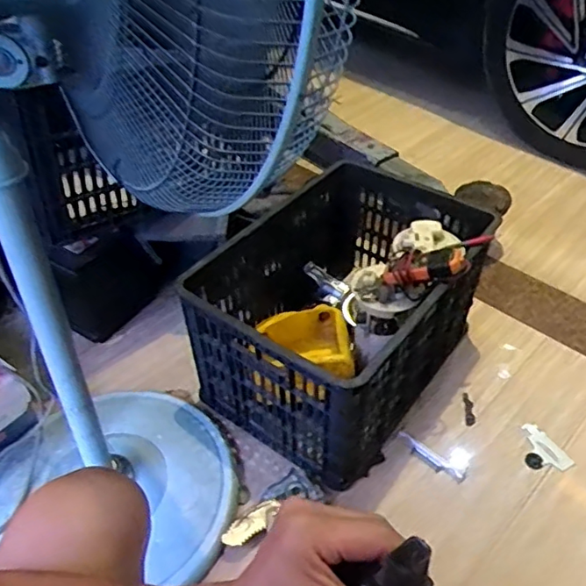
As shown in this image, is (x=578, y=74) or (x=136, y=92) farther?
(x=578, y=74)

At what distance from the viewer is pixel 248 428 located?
3.253 ft

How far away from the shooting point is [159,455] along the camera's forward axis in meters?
0.918

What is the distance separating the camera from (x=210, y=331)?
86.9 centimetres

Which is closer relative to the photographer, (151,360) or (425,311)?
(425,311)

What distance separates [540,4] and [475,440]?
1.180 meters

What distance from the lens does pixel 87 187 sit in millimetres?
940

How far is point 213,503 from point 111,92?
652mm

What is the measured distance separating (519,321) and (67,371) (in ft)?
2.962

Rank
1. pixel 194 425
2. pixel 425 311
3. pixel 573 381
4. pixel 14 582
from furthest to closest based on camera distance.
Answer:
pixel 573 381, pixel 194 425, pixel 425 311, pixel 14 582

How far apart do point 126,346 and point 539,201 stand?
1.116 metres

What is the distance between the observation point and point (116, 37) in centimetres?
32.5

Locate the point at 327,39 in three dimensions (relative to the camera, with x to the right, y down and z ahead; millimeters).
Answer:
(18, -131, 299)

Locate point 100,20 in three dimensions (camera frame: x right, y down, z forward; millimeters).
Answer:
(-99, -140, 298)

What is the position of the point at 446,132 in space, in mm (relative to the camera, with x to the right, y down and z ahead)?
(480, -502, 1811)

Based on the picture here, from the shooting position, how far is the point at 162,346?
3.668 feet

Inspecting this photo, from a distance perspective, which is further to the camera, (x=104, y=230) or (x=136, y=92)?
(x=104, y=230)

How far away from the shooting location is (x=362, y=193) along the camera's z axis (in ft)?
3.747

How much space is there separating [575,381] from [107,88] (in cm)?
101.2

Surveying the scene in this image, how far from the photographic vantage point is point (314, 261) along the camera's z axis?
46.98 inches

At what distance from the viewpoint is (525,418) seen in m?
1.031

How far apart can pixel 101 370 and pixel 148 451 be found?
0.231 metres

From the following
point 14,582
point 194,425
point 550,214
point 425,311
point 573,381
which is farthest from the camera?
point 550,214
